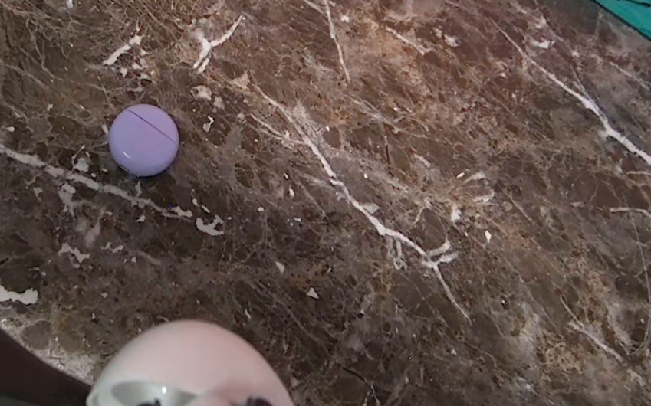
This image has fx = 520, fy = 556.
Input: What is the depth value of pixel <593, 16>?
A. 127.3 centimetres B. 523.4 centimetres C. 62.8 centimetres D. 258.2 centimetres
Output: C.
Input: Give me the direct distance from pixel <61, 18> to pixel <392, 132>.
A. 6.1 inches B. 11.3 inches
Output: B.
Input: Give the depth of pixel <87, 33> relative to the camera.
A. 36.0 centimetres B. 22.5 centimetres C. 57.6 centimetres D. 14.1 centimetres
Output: A.
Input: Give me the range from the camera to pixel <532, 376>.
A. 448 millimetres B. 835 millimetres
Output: A.
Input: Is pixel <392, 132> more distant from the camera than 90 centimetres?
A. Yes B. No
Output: B.
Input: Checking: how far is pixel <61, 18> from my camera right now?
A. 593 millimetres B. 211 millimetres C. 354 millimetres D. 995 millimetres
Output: C.
